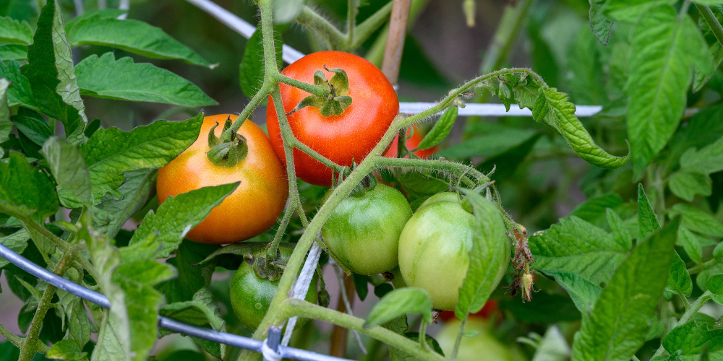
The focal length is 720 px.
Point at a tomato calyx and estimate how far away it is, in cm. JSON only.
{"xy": [333, 96], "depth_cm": 40.7}
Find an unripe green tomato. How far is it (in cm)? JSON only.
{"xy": [437, 248], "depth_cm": 35.9}
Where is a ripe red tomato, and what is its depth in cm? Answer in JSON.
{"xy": [334, 128], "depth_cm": 41.4}
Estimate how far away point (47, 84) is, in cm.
39.3
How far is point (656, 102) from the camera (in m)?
0.300
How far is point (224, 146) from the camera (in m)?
0.404
